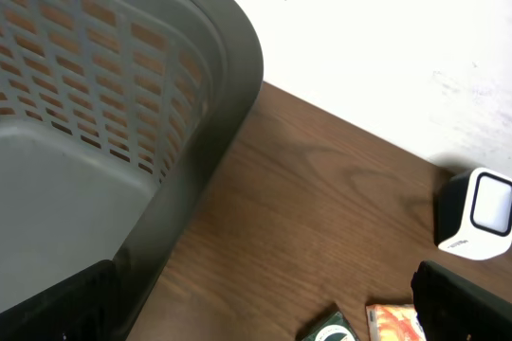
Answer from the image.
(1) Relative to where the hand is now, is the grey basket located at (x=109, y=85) left or right?
Solution: left
(2) How much more forward travel do the fingers need to be level with the grey basket? A rough figure will do.
Solution: 19 cm
(3) Please report the up or down distance, in the wrist camera image, between the gripper's pointing line and the grey basket. A rough figure will do.
Solution: up by 2 cm
